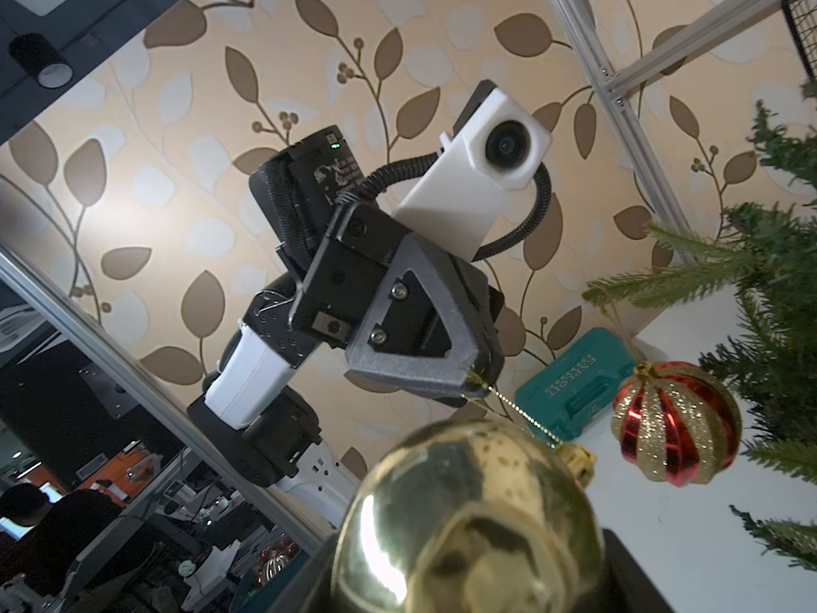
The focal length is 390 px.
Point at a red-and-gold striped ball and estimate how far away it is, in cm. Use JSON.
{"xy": [675, 419], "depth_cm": 23.4}
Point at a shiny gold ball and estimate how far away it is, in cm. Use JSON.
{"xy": [469, 578], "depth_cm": 7.2}
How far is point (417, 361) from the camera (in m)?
0.168
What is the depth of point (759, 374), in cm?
26.5
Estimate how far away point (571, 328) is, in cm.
90.2
